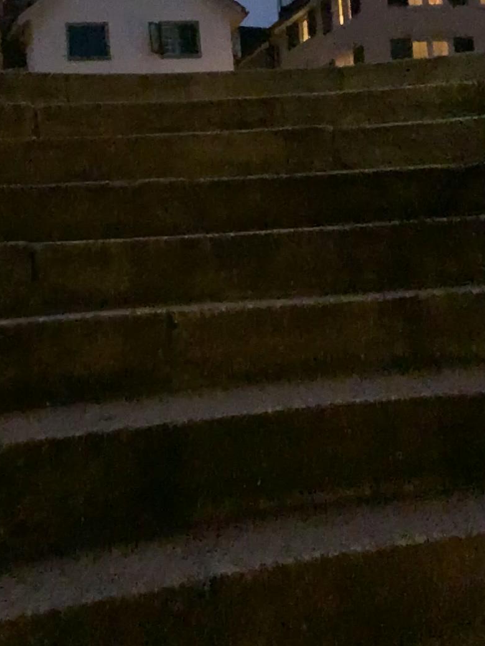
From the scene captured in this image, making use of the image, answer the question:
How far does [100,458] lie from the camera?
1.67 metres

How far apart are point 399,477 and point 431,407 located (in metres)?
0.14

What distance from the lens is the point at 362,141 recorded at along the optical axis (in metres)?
3.23

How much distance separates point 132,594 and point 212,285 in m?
1.08

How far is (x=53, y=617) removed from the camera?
1.32m

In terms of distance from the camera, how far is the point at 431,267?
2490mm

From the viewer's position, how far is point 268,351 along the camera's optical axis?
2.13m

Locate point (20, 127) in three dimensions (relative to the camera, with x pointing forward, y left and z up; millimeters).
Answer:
(3045, 694, 613)

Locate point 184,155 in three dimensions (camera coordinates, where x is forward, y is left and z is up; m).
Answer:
(3.02, 0.18, 0.52)

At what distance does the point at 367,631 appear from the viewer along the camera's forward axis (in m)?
1.50

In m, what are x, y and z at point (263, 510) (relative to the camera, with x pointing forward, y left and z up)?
(1.75, -0.04, -0.32)

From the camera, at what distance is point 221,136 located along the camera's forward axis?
3.19 meters

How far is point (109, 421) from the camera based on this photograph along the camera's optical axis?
1719mm

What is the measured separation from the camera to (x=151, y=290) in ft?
7.60
